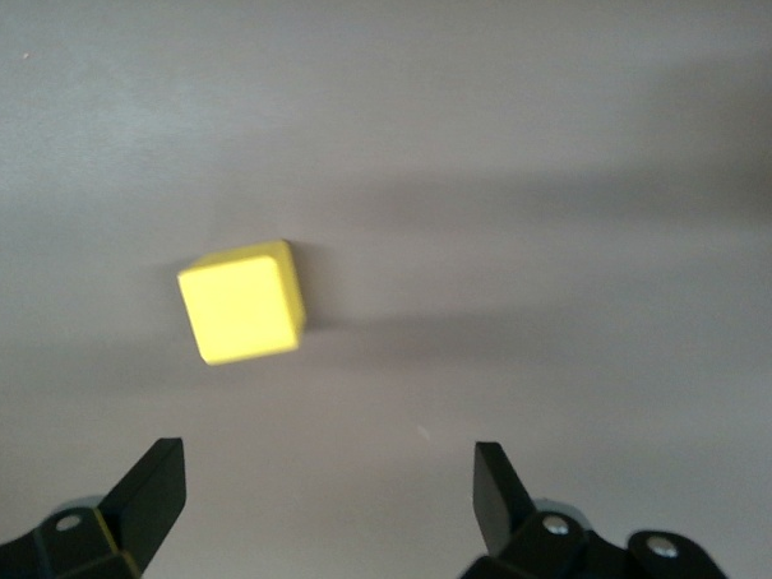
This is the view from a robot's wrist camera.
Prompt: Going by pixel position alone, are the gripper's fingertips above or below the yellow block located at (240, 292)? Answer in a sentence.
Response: The gripper's fingertips appear below the yellow block located at (240, 292) in the photo.

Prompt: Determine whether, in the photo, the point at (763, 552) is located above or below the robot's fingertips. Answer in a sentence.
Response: The point at (763, 552) appears below the robot's fingertips in the photo.

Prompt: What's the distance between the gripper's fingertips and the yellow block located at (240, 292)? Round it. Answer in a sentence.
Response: The Euclidean distance from the gripper fingertips to the yellow block located at (240, 292) is 4 inches.

